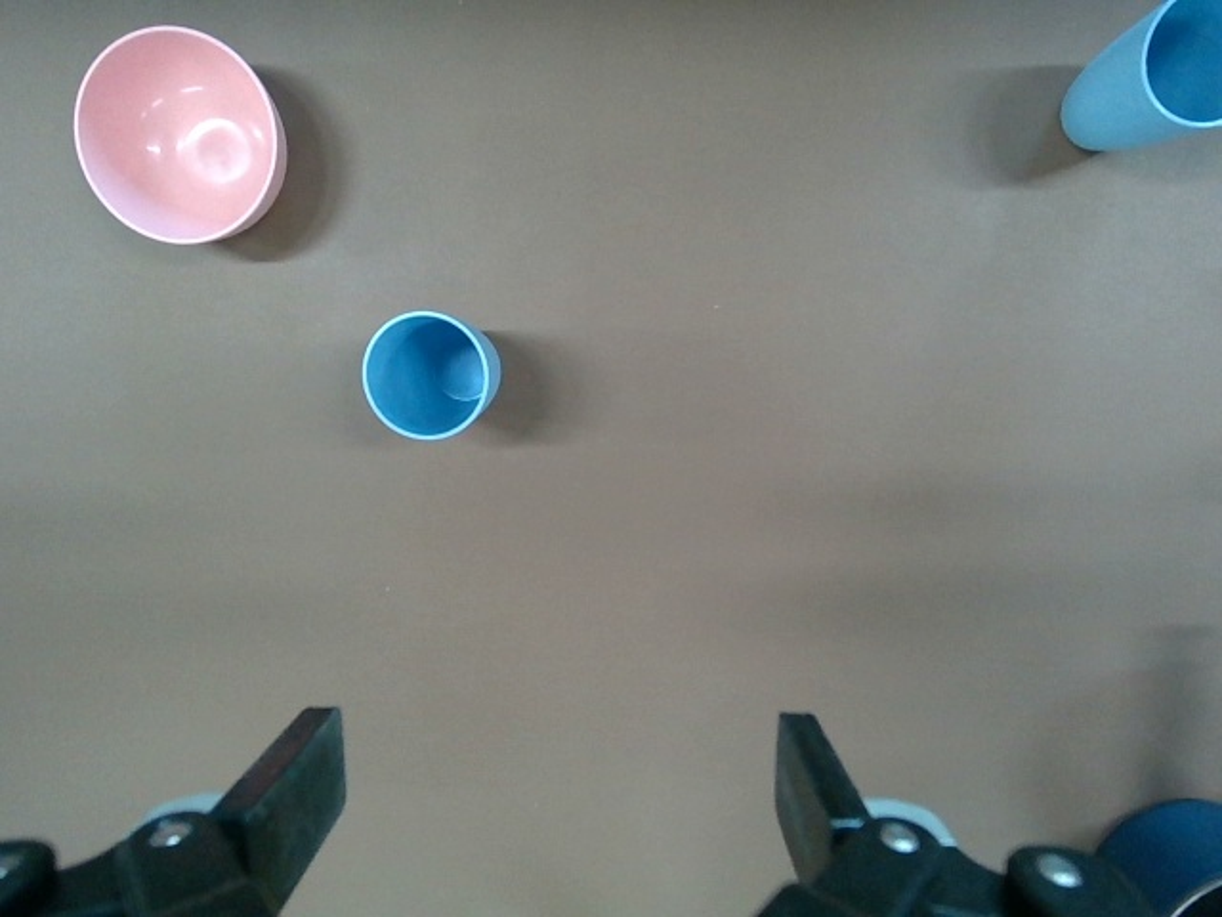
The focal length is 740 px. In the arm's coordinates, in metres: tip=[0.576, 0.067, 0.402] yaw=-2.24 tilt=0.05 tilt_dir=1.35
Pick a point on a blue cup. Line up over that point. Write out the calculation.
Blue cup: at (430, 371)
Spot straight below the gripper: (618, 467)
Offset right in the image: about -0.138 m
Offset up in the image: about 0.074 m
Image right, in the arm's axes = (cos(yaw), sin(yaw)) = (cos(-2.24), sin(-2.24)) = (-0.620, -0.784)
Image up, in the arm's axes = (-sin(yaw), cos(yaw)) = (0.784, -0.620)
Move = offset right * image right + offset up * image up = -0.138 * (-0.620, -0.784) + 0.074 * (0.784, -0.620) = (0.144, 0.062) m
Target = tip + move = (0.576, 0.067) + (0.144, 0.062) = (0.720, 0.129) m
Length of the move = sqrt(0.144^2 + 0.062^2) = 0.157 m
Lined up to begin with (within 0.02 m)? 0.157 >= 0.02, so no
